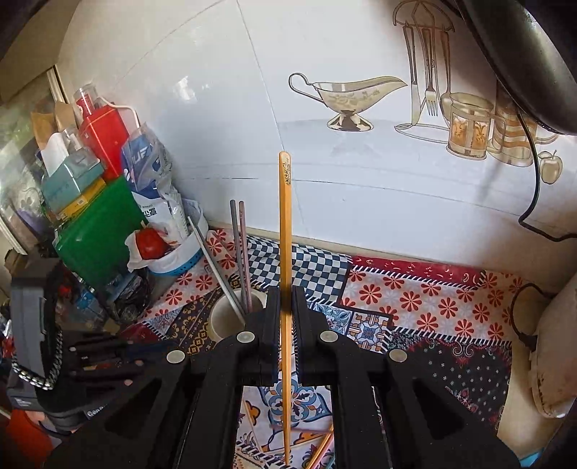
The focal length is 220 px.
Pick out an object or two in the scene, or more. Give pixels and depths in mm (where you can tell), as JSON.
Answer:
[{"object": "yellow chopstick", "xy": [284, 252]}, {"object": "cup", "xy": [224, 319], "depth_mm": 308}, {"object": "green box", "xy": [97, 231], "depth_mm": 399}]

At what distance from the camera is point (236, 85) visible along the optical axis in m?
0.246

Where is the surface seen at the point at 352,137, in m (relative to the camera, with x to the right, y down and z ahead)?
(0.085, -0.121, 0.240)

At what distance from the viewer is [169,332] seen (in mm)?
390

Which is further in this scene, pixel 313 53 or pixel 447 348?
pixel 447 348

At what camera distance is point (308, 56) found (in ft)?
0.602

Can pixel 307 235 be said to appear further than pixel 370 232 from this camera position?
Yes

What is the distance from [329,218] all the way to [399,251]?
0.430ft

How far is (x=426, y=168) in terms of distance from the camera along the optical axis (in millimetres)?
218

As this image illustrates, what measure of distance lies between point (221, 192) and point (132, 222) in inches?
10.54

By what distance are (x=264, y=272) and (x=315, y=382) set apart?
38.0cm

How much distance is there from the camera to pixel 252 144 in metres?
0.317

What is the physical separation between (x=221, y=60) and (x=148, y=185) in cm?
23.1

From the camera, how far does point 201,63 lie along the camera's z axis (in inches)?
9.11

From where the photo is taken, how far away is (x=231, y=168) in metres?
0.375

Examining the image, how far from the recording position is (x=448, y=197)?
0.739 ft

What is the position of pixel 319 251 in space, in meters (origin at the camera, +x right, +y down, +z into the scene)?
(0.069, 0.025, 0.403)

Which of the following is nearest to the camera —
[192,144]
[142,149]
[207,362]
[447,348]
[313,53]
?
[207,362]
